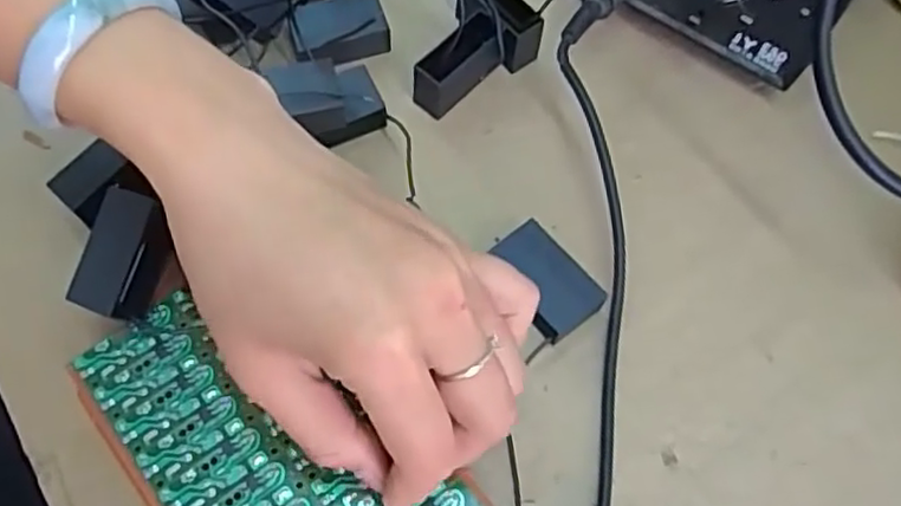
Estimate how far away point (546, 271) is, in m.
0.32
